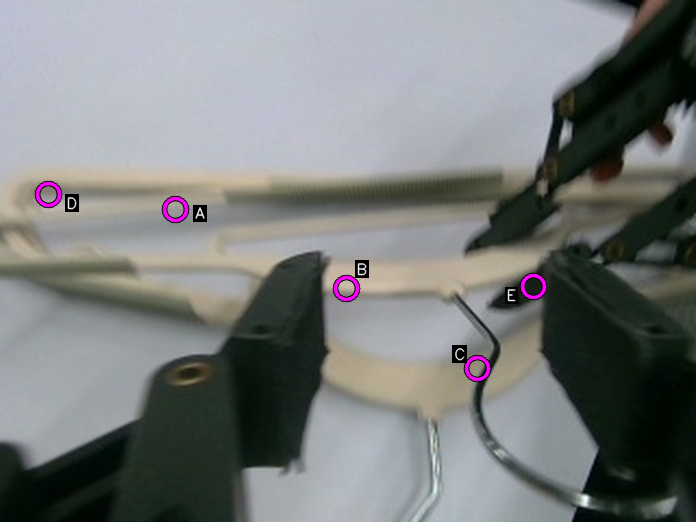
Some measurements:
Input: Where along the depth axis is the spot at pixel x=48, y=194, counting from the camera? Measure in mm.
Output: 257 mm.
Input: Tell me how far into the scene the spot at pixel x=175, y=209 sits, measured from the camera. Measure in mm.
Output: 254 mm.
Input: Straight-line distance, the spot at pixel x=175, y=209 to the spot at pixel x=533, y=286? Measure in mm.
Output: 184 mm.
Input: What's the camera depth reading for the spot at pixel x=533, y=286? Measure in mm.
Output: 162 mm.
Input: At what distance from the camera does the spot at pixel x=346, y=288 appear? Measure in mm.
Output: 161 mm.
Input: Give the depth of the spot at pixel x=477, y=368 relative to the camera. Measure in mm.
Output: 208 mm.
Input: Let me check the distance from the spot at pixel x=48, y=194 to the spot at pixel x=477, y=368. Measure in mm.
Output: 234 mm.
